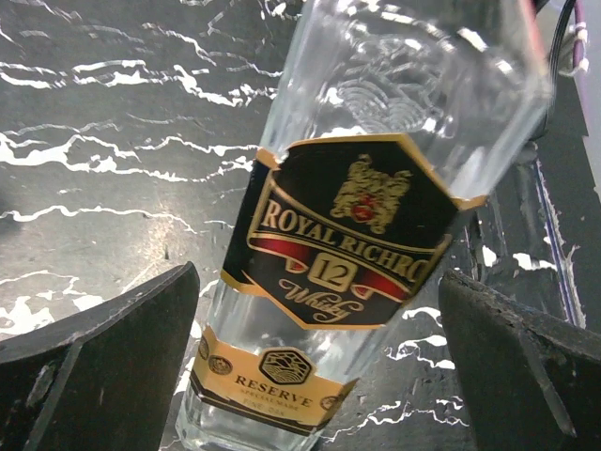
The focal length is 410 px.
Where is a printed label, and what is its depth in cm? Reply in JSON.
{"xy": [267, 387], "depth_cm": 14.8}
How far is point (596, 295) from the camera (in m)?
0.30
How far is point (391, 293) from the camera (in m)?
0.12
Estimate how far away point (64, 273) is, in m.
0.23
